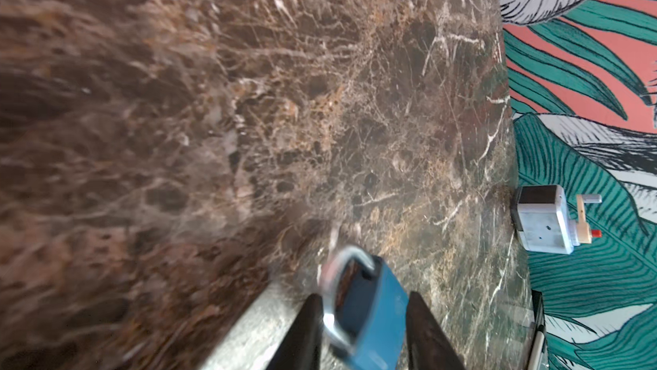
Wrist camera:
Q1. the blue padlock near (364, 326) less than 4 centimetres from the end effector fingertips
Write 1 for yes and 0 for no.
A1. 1

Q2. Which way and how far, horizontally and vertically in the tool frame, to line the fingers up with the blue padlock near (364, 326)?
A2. right 0.3 centimetres, down 2.7 centimetres

